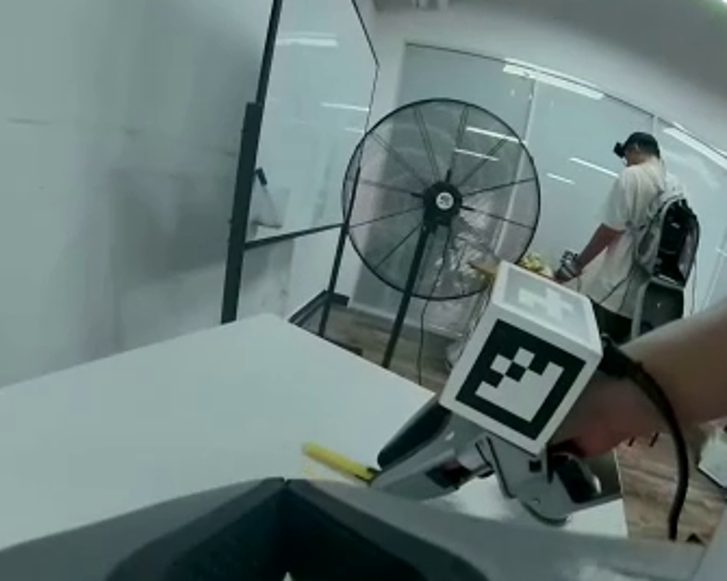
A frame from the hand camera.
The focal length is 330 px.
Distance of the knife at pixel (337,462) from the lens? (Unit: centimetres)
27.2 centimetres.

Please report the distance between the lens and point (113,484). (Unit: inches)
7.2 inches.

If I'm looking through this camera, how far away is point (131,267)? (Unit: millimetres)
720 millimetres.

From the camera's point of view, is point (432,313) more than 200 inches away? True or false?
False.

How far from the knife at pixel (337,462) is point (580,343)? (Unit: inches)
8.5 inches.

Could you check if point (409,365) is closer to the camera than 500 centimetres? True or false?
True.

